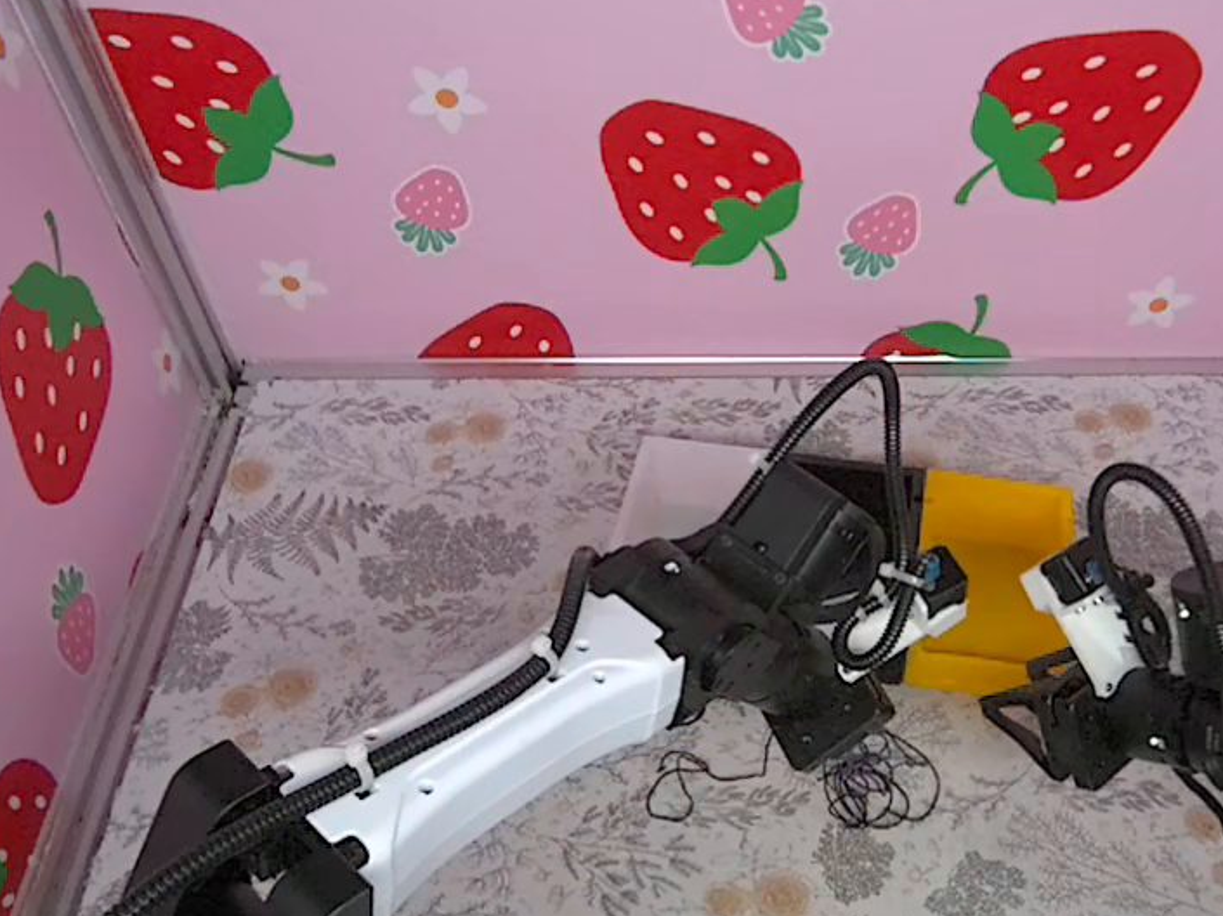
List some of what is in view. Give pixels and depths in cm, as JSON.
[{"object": "thin cable in white bin", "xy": [668, 797], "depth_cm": 95.3}, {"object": "white plastic bin", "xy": [682, 479], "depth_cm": 108.4}]
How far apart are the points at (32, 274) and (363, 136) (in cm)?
28.1
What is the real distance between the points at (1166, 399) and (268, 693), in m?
0.851
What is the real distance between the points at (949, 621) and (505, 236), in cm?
60.9
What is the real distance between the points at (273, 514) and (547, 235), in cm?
35.1
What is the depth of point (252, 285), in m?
1.195
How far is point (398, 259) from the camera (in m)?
1.172
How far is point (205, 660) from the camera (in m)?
1.028
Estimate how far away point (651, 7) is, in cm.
98.9
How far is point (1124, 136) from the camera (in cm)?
108.9
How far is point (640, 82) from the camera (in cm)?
104.5
